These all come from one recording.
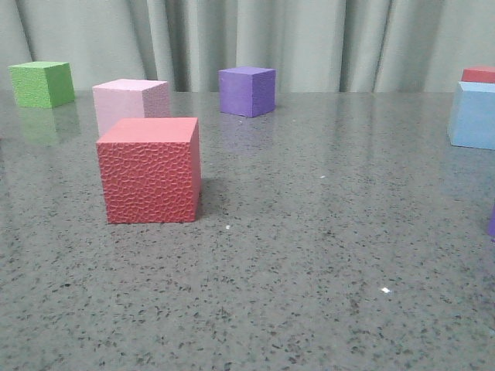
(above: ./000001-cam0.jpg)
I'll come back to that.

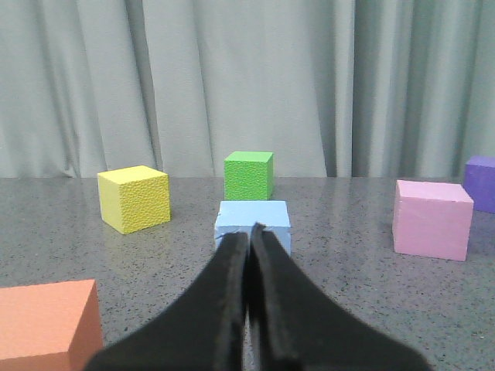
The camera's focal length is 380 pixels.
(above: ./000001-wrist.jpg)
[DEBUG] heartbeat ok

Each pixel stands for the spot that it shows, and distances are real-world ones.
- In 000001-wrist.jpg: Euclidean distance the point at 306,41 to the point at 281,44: 4 centimetres
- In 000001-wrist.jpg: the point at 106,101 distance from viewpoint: 62 centimetres
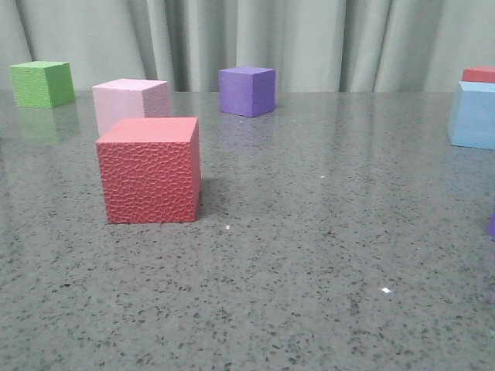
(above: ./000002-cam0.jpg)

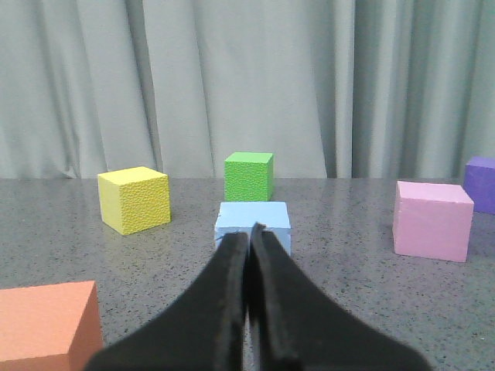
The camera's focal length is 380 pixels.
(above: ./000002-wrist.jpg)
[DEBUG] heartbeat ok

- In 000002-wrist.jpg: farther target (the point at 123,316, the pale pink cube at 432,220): the pale pink cube at 432,220
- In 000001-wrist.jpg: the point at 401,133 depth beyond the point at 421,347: 42 centimetres
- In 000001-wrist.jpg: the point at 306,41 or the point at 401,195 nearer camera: the point at 401,195
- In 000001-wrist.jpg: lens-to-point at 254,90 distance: 63 centimetres
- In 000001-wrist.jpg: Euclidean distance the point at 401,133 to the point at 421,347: 48 centimetres
